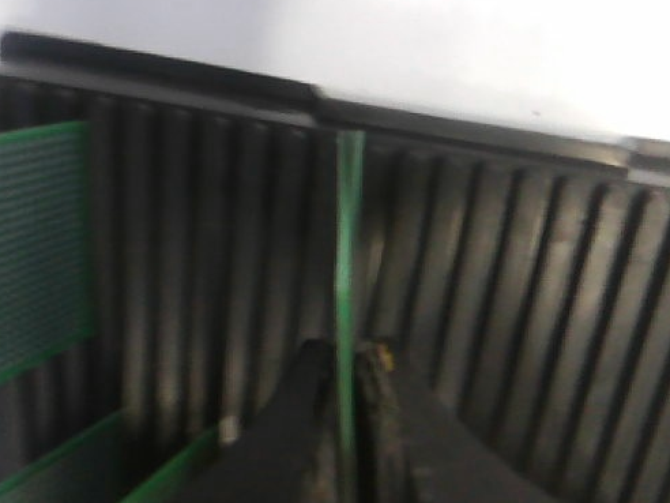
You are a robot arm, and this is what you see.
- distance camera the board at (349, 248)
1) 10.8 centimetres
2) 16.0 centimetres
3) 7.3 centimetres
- 2
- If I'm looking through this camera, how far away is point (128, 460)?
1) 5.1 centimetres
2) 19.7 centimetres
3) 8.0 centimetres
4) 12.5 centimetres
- 2
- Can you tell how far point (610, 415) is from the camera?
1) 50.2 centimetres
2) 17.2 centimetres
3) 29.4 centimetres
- 2
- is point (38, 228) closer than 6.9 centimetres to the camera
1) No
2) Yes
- 1
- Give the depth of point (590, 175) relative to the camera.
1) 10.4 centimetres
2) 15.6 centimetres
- 2
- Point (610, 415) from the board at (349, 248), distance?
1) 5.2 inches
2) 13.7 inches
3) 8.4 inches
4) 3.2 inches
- 4
